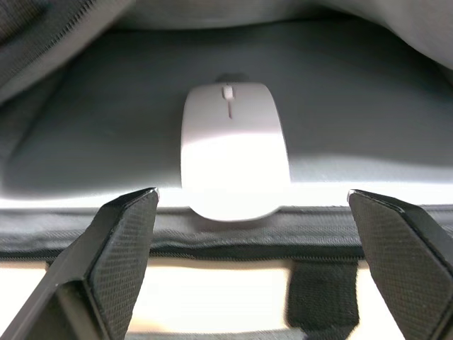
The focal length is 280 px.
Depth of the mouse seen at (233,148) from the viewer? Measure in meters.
0.134 meters

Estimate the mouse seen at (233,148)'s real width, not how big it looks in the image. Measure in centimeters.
5.1 centimeters

